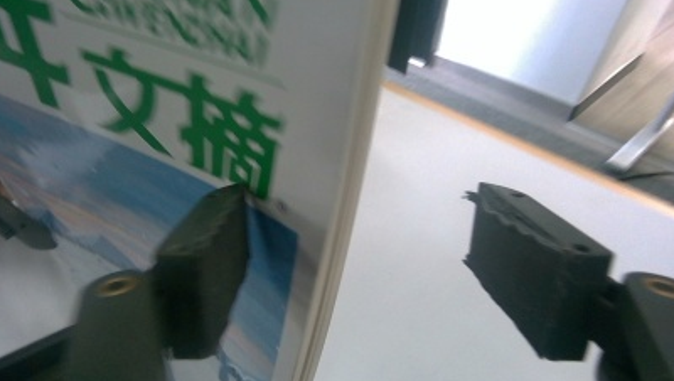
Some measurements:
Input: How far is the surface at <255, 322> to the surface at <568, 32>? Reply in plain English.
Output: The distance separating the surface at <255, 322> and the surface at <568, 32> is roughly 170.8 cm.
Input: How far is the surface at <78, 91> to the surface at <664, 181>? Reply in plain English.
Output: The distance separating the surface at <78, 91> and the surface at <664, 181> is roughly 174.2 cm.
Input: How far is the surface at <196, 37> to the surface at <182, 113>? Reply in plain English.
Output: The distance separating the surface at <196, 37> and the surface at <182, 113> is roughly 2.1 cm.
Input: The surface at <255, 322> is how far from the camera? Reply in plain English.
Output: In this image, the depth of the surface at <255, 322> is roughly 13.9 cm.
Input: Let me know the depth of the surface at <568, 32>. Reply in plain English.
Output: The camera is separated from the surface at <568, 32> by 141.4 cm.
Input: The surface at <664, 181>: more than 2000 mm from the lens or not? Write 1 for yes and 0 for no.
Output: 0
